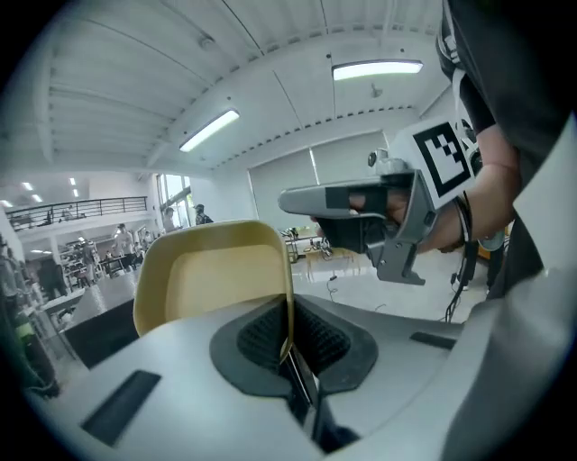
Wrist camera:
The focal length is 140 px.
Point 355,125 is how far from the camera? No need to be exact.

2.7 metres

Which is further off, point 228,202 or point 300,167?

Point 228,202

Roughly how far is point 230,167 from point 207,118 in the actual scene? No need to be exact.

2.1 metres

